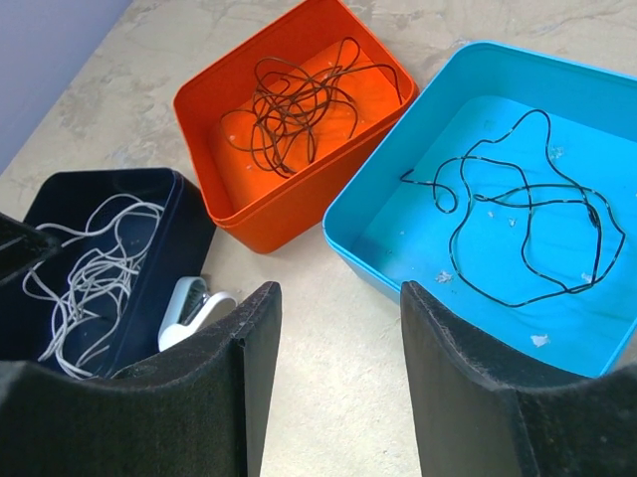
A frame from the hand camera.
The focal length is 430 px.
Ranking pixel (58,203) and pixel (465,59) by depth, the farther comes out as pixel (58,203).
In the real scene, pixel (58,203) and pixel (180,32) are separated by 28.7 cm, point to point.
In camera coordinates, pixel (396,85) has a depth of 35.8 cm.
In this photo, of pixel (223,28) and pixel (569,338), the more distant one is pixel (223,28).
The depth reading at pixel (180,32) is 59.2 cm.
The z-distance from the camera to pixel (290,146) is 40.9 cm.
